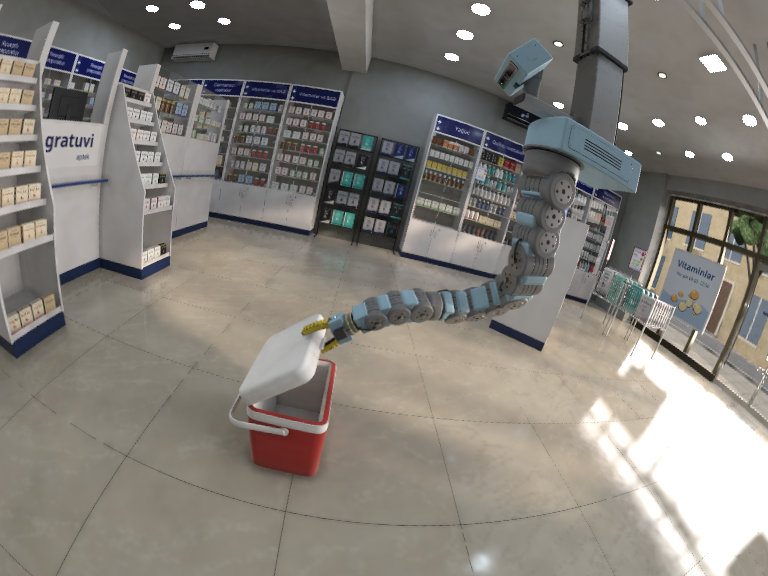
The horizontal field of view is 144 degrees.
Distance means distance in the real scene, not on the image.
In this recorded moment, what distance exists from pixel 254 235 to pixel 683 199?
748.5 cm

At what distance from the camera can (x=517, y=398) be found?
1.70 metres

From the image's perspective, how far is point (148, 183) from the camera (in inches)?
69.45

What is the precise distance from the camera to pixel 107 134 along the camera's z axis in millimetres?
1447

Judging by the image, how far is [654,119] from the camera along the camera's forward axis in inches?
97.82

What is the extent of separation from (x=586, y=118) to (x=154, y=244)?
3.01m

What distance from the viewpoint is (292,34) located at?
11.017 feet

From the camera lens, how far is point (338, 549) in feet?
2.21

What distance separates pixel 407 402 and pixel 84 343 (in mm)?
1765

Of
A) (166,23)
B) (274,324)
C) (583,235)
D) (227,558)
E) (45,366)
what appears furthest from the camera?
(166,23)

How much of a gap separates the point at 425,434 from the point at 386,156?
13.731 ft

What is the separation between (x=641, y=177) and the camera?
449.5cm

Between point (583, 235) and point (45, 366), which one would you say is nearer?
point (45, 366)

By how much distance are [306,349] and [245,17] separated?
4694 mm

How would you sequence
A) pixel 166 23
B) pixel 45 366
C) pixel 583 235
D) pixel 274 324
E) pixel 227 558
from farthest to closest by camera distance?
pixel 166 23 → pixel 583 235 → pixel 274 324 → pixel 45 366 → pixel 227 558

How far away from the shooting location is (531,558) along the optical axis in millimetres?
684

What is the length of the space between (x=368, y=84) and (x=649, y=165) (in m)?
5.42

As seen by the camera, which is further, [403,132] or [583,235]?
[403,132]

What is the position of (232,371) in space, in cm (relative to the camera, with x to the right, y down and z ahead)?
(-73.7, 40.6, 133.0)

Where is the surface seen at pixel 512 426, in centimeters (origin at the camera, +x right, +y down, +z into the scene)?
(68.8, 74.1, 142.7)

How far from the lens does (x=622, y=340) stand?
3.50 metres

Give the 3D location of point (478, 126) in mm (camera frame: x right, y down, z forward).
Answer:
(1559, -2665, 4414)

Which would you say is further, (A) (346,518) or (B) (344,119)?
(B) (344,119)
